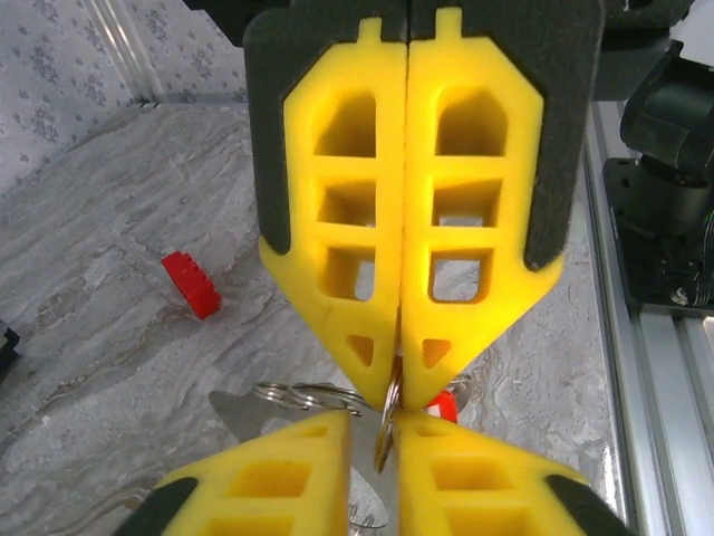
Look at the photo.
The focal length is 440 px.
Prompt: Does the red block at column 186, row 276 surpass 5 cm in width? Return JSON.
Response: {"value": false}

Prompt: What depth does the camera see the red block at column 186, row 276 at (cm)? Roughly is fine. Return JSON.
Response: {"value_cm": 38}

